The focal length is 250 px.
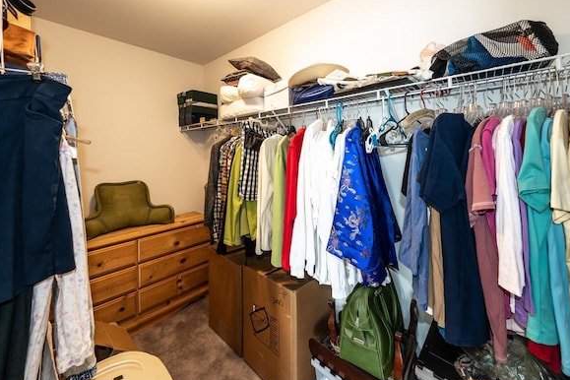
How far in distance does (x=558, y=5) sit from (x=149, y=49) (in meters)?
2.99

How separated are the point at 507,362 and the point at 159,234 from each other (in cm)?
235

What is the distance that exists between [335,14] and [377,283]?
176 centimetres

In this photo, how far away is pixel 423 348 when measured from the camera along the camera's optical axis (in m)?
1.18

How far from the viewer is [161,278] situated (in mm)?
2226

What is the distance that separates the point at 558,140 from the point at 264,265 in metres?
1.54

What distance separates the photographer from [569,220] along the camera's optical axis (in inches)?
28.9

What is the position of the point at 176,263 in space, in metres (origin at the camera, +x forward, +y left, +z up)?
(2.31, 1.03, -0.69)

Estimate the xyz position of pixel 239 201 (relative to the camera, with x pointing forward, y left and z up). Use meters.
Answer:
(1.56, 0.29, -0.07)

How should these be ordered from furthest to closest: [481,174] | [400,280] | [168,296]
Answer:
[168,296] > [400,280] > [481,174]

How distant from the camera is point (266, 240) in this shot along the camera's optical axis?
1.43 metres

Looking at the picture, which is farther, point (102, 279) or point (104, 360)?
point (102, 279)

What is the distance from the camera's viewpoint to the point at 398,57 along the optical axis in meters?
1.51

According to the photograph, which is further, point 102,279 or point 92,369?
point 102,279

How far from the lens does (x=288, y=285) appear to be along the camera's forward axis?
1.48 meters

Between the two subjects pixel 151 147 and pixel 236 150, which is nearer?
pixel 236 150

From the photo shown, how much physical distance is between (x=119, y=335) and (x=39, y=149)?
4.35 feet

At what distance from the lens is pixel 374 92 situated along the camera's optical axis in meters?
1.25

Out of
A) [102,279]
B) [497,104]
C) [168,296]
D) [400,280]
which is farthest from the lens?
[168,296]

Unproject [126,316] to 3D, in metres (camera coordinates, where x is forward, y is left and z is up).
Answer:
(2.02, 1.32, -1.05)

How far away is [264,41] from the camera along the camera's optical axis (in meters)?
2.21

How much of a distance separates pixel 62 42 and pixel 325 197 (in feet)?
8.34

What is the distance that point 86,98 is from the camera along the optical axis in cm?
214
